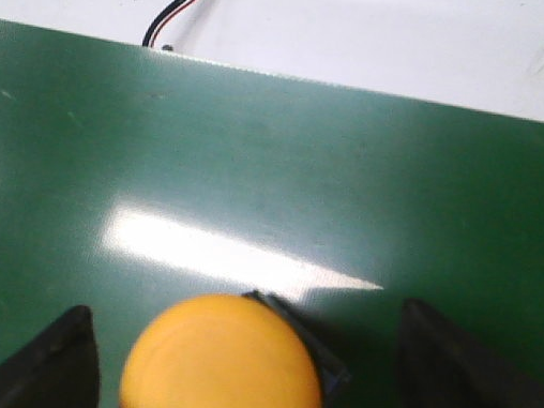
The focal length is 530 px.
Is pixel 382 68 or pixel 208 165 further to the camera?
pixel 382 68

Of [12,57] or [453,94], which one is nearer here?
[12,57]

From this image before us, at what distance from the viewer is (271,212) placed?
0.177m

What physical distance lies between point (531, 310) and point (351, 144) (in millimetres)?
72

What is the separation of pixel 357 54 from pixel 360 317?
14.4cm

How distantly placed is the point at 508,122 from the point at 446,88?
84 millimetres

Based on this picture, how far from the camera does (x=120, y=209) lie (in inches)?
7.29

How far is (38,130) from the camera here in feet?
0.647

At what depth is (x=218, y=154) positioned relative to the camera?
0.183m

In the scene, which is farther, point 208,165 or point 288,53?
point 288,53

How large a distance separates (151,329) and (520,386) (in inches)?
2.68

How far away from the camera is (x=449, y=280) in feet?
0.538

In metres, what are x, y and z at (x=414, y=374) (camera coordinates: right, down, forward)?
(0.028, 0.034, 0.107)

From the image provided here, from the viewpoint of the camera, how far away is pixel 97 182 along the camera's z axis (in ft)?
0.619

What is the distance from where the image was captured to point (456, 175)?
0.557 feet

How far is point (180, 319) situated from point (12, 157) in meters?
0.127

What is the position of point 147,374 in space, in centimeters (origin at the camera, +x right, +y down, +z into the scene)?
(-2.4, 3.3, 10.2)

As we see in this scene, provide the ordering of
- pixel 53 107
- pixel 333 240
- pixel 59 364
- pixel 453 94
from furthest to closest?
pixel 453 94 → pixel 53 107 → pixel 333 240 → pixel 59 364

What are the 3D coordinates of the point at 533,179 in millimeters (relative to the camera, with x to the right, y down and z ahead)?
(79, -8, 166)

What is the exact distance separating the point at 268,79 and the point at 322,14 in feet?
0.330

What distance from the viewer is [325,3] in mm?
269

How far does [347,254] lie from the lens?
170 mm

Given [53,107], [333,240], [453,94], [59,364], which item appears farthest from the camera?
[453,94]
